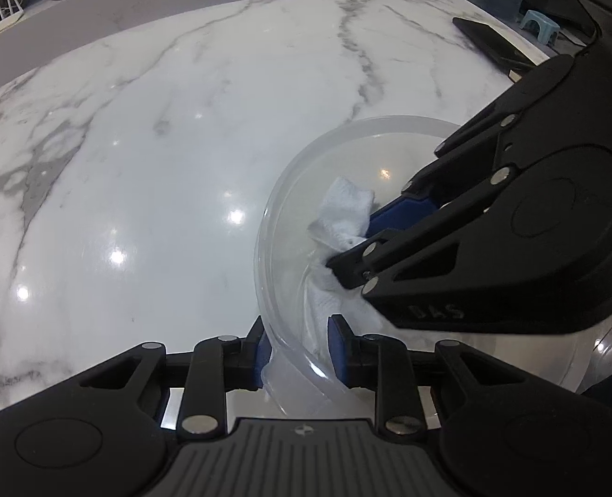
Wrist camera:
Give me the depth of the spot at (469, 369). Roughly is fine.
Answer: 8 cm
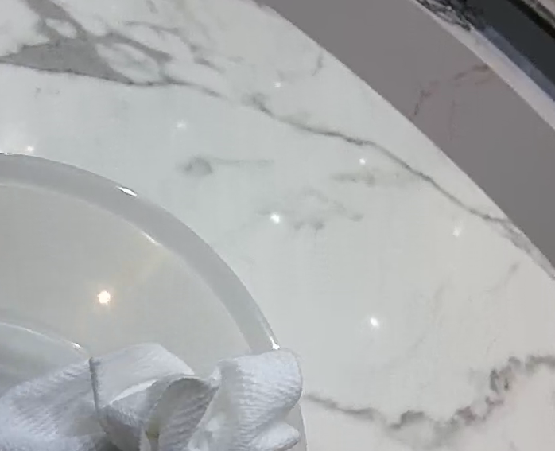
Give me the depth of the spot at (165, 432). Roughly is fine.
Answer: 11 cm
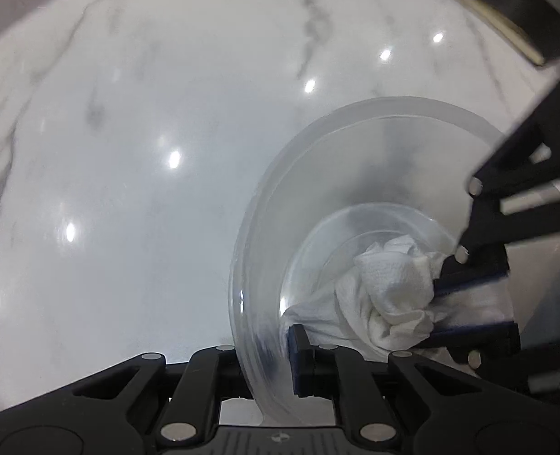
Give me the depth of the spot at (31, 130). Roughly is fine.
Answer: 18 cm
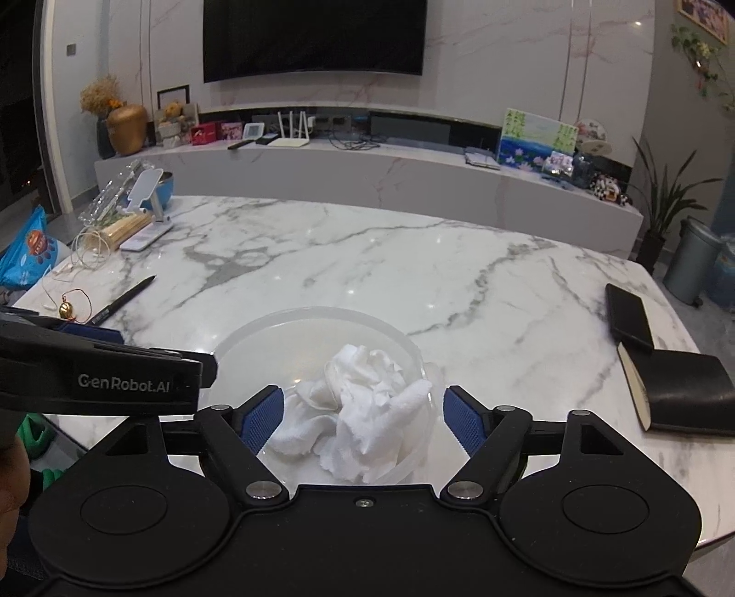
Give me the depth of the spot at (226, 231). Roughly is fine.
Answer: 54 cm
